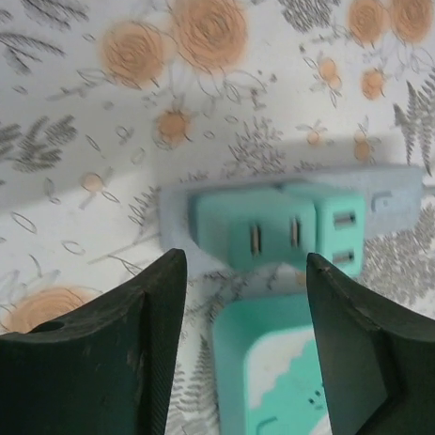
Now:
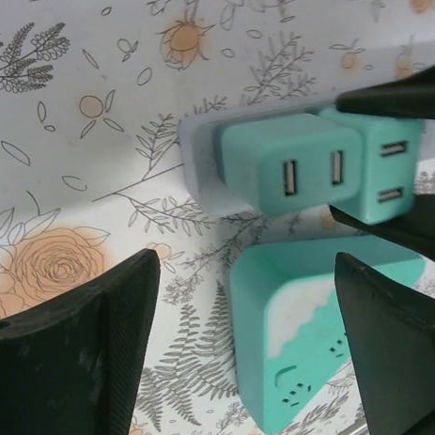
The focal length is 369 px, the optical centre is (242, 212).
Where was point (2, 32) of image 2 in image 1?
[21, 124]
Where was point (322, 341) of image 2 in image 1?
[300, 392]
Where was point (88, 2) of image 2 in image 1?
[94, 99]
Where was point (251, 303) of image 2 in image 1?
[231, 356]
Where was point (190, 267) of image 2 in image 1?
hidden
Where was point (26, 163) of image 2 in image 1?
[32, 231]
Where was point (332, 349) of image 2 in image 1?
[310, 401]
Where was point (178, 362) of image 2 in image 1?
hidden
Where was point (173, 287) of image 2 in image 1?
hidden
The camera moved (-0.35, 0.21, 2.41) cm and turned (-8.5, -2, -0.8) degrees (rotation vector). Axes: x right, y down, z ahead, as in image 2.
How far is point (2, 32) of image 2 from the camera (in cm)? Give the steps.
Match in image 1: (21, 124)
Lens distortion: small
With the camera's turn undone = (21, 124) rotated by (8.5, 2, 0.8) degrees = (30, 63)
Disparity in y = 63 - 32 = 31 px
Pixels from centre = 63 - 212 = -149 px
Depth = (focal length · move down - pixels from centre · move ahead) / disparity = (369 · 0.21 - (-149) · 2.41) / 31 = (77.49 - (-359.09)) / 31 = 436.58 / 31 = 14.1 cm
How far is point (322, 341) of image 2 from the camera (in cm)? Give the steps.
Match in image 1: (300, 392)
Lens distortion: small
With the camera's turn undone = (300, 392) rotated by (8.5, 2, 0.8) degrees = (308, 330)
Disparity in x = 308 - 322 = -14 px
Pixels from centre = 308 - 242 = 66 px
Depth = (focal length · move right - pixels from centre · move ahead) / disparity = (369 · (-0.35) - 66 · 2.41) / (-14) = (-129.15 - 159.06) / (-14) = -288.21 / (-14) = 20.6 cm
